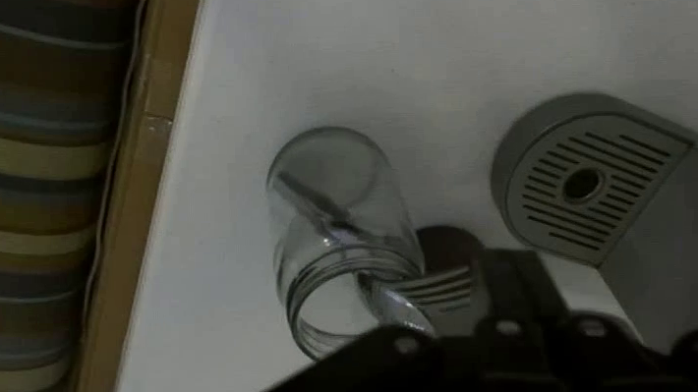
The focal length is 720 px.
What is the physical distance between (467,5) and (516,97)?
7.2 cm

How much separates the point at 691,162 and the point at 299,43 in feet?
0.871

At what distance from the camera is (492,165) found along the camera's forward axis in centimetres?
47.4

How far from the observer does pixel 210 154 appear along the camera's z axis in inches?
17.15

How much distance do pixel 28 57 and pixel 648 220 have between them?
1.340ft

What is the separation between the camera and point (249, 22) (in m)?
0.391

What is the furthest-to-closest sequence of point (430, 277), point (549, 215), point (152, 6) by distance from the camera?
point (549, 215) → point (152, 6) → point (430, 277)

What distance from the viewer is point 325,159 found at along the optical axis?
0.416m

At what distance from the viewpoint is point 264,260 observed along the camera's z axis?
0.493 meters

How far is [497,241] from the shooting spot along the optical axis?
0.513 meters

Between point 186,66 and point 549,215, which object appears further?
point 549,215

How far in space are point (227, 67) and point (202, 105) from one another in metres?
0.028

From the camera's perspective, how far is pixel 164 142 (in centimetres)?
45.1

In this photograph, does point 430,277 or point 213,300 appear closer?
point 430,277

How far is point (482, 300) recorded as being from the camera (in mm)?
148

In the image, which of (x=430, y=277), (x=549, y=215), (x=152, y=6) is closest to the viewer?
(x=430, y=277)

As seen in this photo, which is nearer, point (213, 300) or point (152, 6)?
point (152, 6)

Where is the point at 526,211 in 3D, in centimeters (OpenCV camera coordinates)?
(12.3, 1.1, 49.3)

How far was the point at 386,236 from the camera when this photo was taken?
357 mm

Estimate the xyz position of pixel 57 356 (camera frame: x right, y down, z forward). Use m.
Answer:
(-0.222, 0.123, 0.559)

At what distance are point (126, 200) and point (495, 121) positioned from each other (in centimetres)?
24.3

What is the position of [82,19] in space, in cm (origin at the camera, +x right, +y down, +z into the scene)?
(-15.4, -10.2, 43.0)

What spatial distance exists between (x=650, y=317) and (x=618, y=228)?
0.075 meters
